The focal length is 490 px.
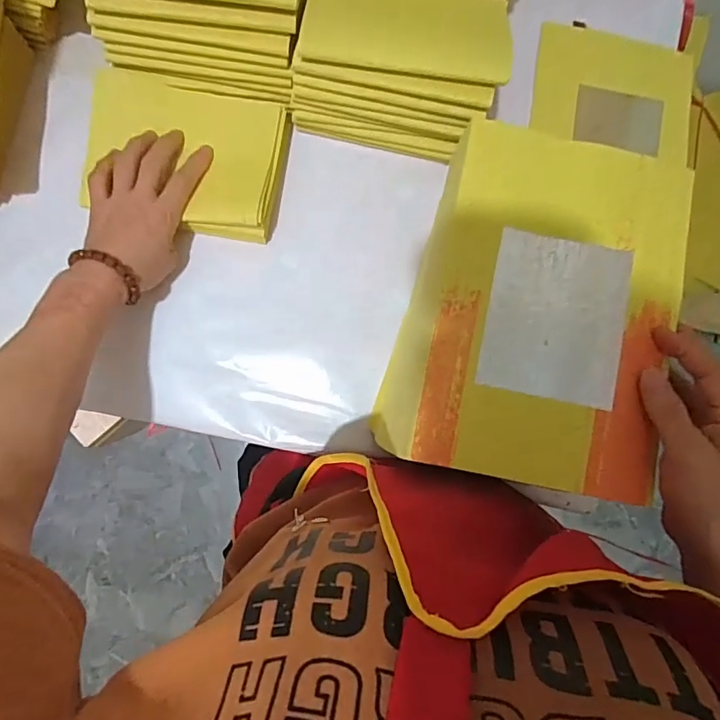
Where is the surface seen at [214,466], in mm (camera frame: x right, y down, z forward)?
(-390, 284, 1318)

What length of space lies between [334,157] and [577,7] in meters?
0.30

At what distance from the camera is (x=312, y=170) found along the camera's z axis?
1.587ft

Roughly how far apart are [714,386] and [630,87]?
14.47 inches

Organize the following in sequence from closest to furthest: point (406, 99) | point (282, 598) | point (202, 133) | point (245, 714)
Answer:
point (245, 714), point (282, 598), point (406, 99), point (202, 133)

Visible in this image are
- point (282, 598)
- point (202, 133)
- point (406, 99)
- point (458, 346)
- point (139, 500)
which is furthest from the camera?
point (139, 500)

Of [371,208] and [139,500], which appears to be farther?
[139,500]

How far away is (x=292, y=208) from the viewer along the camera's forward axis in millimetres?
479

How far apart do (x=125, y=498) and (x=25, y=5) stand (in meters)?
1.15

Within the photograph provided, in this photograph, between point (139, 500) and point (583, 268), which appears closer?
point (583, 268)

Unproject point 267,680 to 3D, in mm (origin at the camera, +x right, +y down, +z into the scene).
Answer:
(-31, 106, 163)

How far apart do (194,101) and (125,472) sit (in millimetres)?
1106

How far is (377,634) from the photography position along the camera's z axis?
0.575ft

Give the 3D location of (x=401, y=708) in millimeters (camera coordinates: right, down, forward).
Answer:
(13, 109, 153)

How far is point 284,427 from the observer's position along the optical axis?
1.479 feet

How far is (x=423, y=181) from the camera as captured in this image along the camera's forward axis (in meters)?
0.48

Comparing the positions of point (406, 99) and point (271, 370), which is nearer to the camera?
point (406, 99)

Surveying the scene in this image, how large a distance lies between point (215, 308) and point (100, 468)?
1.05 meters

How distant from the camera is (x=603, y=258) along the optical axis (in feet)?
1.04

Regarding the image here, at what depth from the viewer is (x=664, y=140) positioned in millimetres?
498

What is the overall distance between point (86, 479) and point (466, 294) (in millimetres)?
1301

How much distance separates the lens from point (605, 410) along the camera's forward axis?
307mm

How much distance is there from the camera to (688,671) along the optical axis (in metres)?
0.19
